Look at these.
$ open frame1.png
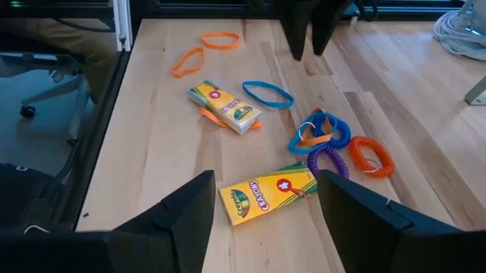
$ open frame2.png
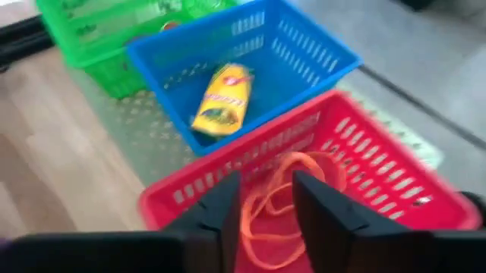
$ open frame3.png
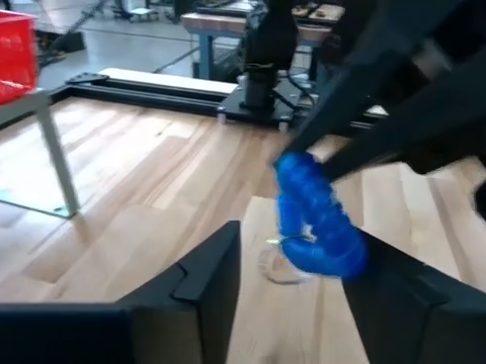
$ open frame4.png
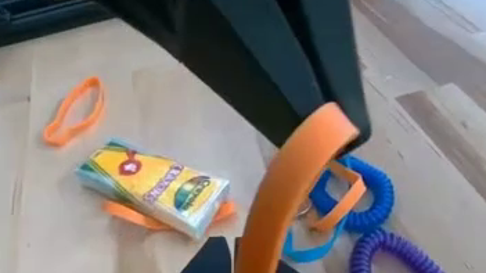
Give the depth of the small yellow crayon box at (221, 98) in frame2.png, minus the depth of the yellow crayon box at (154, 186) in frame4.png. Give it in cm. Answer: -7.0 cm
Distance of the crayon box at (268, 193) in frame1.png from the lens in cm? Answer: 23.8 cm
